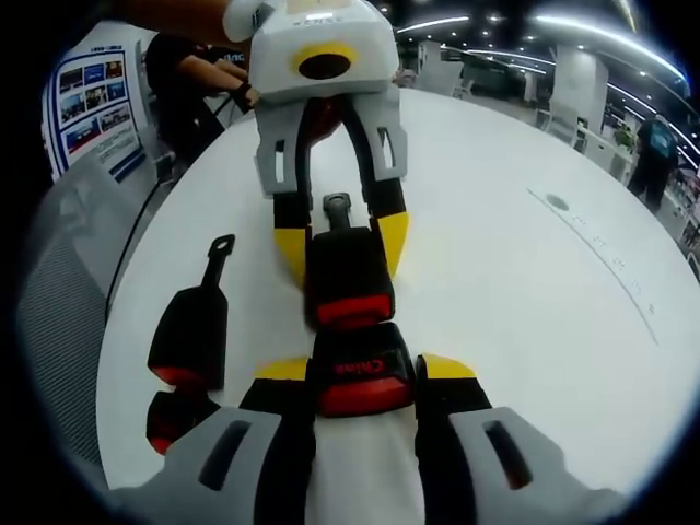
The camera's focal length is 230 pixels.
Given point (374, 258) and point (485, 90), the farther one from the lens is point (485, 90).
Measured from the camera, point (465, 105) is 0.713 metres away.
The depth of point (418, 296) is 0.157 metres.
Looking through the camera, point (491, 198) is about 0.241 metres away.
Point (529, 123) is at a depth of 2.702 metres.
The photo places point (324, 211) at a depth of 0.224 metres.
